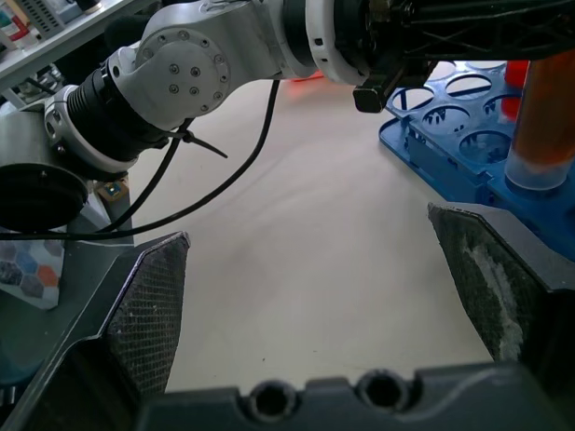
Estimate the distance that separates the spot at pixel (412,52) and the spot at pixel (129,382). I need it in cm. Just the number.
15.4
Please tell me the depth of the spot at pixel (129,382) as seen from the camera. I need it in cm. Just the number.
6.4
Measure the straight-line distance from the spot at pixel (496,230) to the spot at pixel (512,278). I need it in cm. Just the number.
1.0
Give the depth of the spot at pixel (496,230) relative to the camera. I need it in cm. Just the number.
7.3
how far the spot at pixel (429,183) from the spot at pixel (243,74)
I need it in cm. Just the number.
14.6
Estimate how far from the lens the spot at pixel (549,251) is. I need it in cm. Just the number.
6.6
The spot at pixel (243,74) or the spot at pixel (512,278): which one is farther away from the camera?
spot at pixel (243,74)
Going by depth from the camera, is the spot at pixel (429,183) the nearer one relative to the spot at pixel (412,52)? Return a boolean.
False
